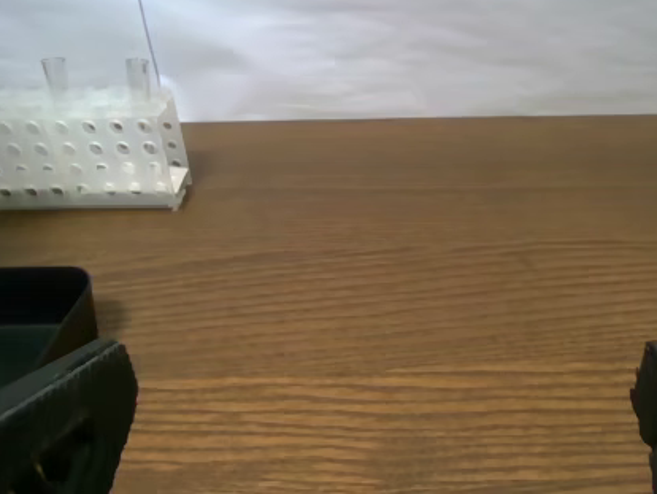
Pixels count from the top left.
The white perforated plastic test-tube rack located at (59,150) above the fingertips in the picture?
yes
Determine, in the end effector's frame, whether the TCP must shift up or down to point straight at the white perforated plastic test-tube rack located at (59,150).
down
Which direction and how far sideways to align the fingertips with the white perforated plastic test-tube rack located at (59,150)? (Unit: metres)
0.276 left
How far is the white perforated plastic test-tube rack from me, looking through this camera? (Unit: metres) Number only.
0.430
